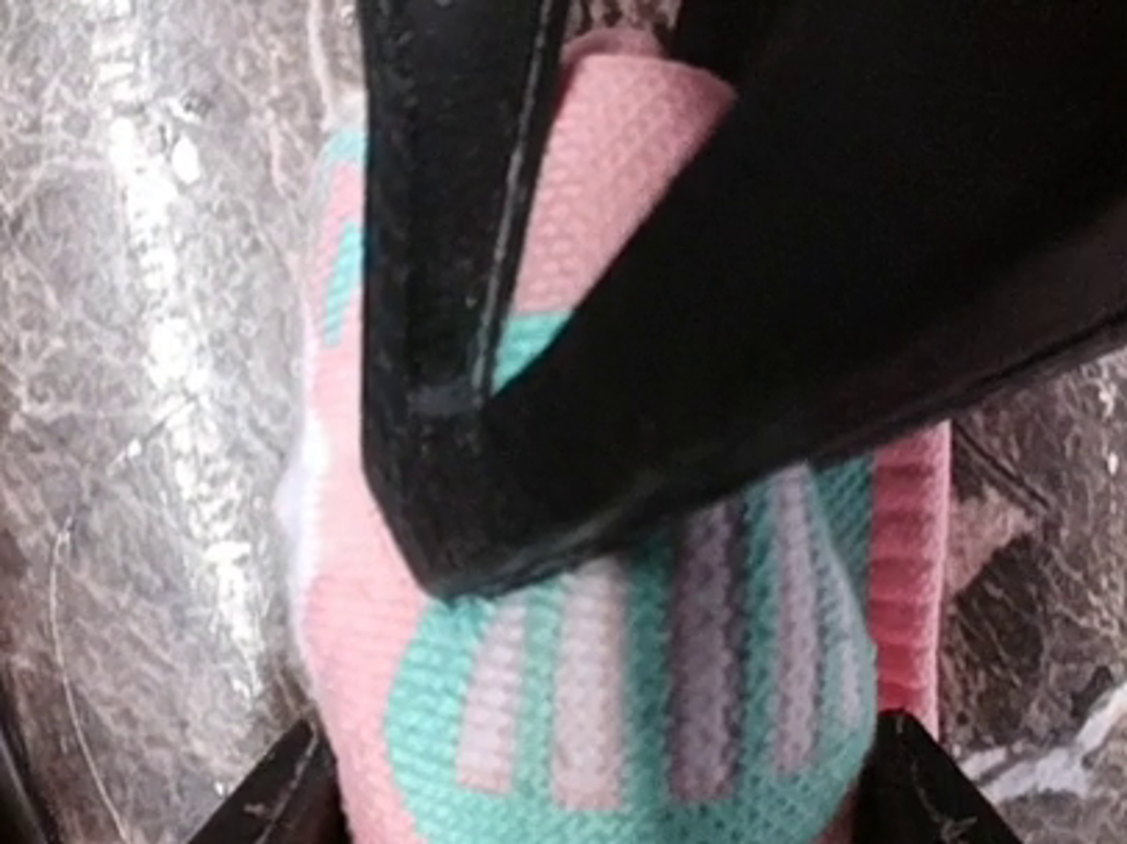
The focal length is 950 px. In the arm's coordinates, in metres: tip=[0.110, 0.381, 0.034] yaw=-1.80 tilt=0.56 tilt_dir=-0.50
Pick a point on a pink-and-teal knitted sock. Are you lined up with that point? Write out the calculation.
Pink-and-teal knitted sock: at (600, 764)
Spot straight below the gripper: (606, 719)
Offset right in the image ≈ -0.003 m
Offset up in the image ≈ 0.005 m, ignoring height (the point only appears below the landing spot because of the viewpoint)
Image right, in the arm's axes = (cos(yaw), sin(yaw)) = (cos(-1.80), sin(-1.80)) = (-0.227, -0.974)
Image up, in the arm's axes = (-sin(yaw), cos(yaw)) = (0.974, -0.227)
Move = offset right * image right + offset up * image up = -0.003 * (-0.227, -0.974) + 0.005 * (0.974, -0.227) = (0.006, 0.002) m
Goal = tip + move = (0.110, 0.381) + (0.006, 0.002) = (0.116, 0.383) m
Distance to move = sqrt(0.006^2 + 0.002^2) = 0.006 m
Lined up (within 0.02 m)? 0.006 < 0.02, so yes
